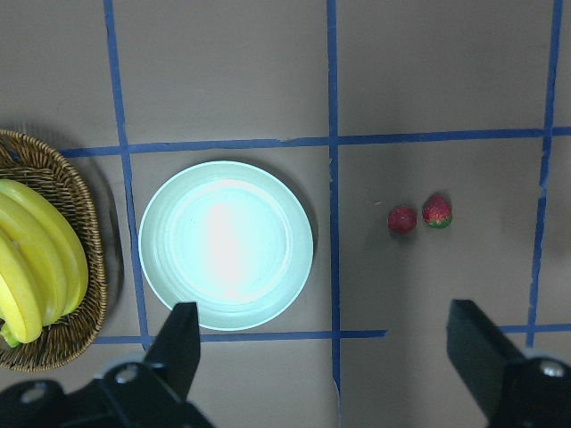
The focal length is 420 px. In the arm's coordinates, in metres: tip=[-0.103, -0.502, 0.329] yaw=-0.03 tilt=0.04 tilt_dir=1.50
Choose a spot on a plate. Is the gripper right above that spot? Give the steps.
Plate: pixel (227, 240)
Going straight down, the gripper lands at: (309, 199)
Error right in the picture ≈ -0.097 m
Error up in the picture ≈ -0.046 m
Picture right, in the arm's axes = (cos(yaw), sin(yaw)) = (cos(-0.03), sin(-0.03)) = (1.000, -0.030)
Picture up, in the arm's axes = (-sin(yaw), cos(yaw)) = (0.030, 1.000)
Move = error right * picture right + error up * picture up = -0.097 * (1.000, -0.030) + (-0.046) * (0.030, 1.000) = (-0.098, -0.043) m
Target = tip + move = (-0.103, -0.502) + (-0.098, -0.043) = (-0.201, -0.545) m
Length of the move = sqrt((-0.098)^2 + (-0.043)^2) = 0.107 m
Lined up (within 0.02 m)? 0.107 >= 0.02, so no
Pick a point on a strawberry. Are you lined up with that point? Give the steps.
Strawberry: pixel (437, 211)
Going straight down, the gripper lands at: (309, 199)
Error right in the picture ≈ 0.139 m
Error up in the picture ≈ -0.013 m
Picture right, in the arm's axes = (cos(yaw), sin(yaw)) = (cos(-0.03), sin(-0.03)) = (1.000, -0.030)
Picture up, in the arm's axes = (-sin(yaw), cos(yaw)) = (0.030, 1.000)
Move = error right * picture right + error up * picture up = 0.139 * (1.000, -0.030) + (-0.013) * (0.030, 1.000) = (0.139, -0.017) m
Target = tip + move = (-0.103, -0.502) + (0.139, -0.017) = (0.036, -0.519) m
Length of the move = sqrt(0.139^2 + (-0.017)^2) = 0.140 m
Lined up (within 0.02 m)? 0.140 >= 0.02, so no
